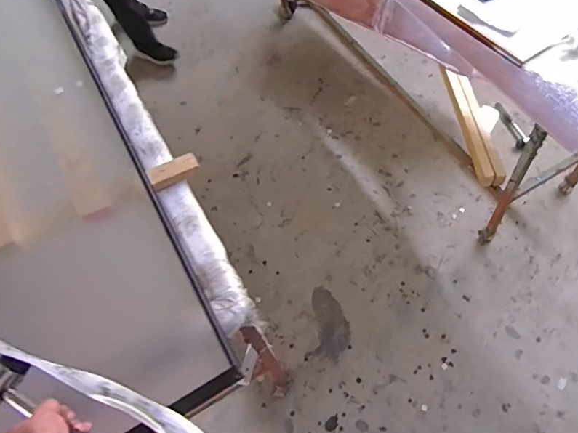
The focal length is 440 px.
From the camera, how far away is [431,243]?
1.76m

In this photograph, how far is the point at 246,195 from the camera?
6.693 ft

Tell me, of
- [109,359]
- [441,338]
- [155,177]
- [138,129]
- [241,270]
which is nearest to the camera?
[109,359]

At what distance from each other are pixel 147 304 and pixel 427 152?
1.53 metres

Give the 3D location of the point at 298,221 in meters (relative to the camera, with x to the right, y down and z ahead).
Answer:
(0.052, 0.019, 1.942)

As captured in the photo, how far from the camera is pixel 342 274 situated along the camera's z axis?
5.815 ft

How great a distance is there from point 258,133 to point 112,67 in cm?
96.7

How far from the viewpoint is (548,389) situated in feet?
4.64

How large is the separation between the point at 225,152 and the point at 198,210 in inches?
46.31

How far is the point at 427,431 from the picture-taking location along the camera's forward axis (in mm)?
1405

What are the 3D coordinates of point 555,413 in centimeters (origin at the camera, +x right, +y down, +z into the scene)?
(90.9, 67.8, 137.4)

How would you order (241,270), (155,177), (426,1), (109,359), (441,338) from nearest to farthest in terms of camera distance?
(109,359)
(155,177)
(426,1)
(441,338)
(241,270)

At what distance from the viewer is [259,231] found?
75.62 inches

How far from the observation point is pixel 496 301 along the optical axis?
1.60 m

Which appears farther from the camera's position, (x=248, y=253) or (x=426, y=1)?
(x=248, y=253)

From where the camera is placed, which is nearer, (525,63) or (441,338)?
(525,63)

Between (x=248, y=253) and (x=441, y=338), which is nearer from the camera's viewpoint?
(x=441, y=338)

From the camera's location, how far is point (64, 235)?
39.96 inches

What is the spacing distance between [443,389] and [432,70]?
5.524ft

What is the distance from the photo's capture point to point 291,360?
5.253ft

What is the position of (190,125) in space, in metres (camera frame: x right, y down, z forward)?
(-0.473, -0.458, 2.323)

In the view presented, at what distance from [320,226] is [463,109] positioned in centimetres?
76.7

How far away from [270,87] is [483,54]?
4.713ft
